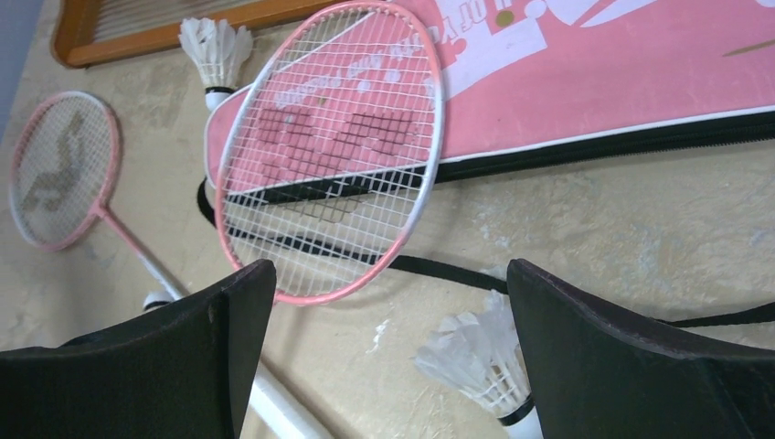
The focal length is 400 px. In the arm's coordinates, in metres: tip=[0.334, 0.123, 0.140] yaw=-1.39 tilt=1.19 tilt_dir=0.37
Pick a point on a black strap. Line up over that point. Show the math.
Black strap: at (418, 265)
Going straight down, the gripper lands at: (478, 292)
Offset right in the picture ≈ -0.039 m
Offset up in the picture ≈ 0.019 m
Picture right, in the arm's axes = (cos(yaw), sin(yaw)) = (cos(-1.39), sin(-1.39)) = (0.180, -0.984)
Picture up, in the arm's axes = (-sin(yaw), cos(yaw)) = (0.984, 0.180)
Move = offset right × picture right + offset up × picture up = -0.039 × (0.180, -0.984) + 0.019 × (0.984, 0.180) = (0.012, 0.042) m
New position = tip + move = (0.334, 0.123) + (0.012, 0.042) = (0.346, 0.165) m
Length of the move = √(0.012² + 0.042²) = 0.044 m
Lined up before moving (within 0.02 m)? 0.044 ≥ 0.02, so no
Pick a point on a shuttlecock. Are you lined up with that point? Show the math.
Shuttlecock: at (217, 46)
Going straight down, the gripper lands at: (478, 292)
Offset right in the picture ≈ -0.215 m
Offset up in the picture ≈ 0.227 m
Picture right, in the arm's axes = (cos(yaw), sin(yaw)) = (cos(-1.39), sin(-1.39)) = (0.180, -0.984)
Picture up, in the arm's axes = (-sin(yaw), cos(yaw)) = (0.984, 0.180)
Move = offset right × picture right + offset up × picture up = -0.215 × (0.180, -0.984) + 0.227 × (0.984, 0.180) = (0.185, 0.252) m
New position = tip + move = (0.334, 0.123) + (0.185, 0.252) = (0.519, 0.375) m
Length of the move = √(0.185² + 0.252²) = 0.313 m
Lined up (within 0.02 m)? 0.313 ≥ 0.02, so no
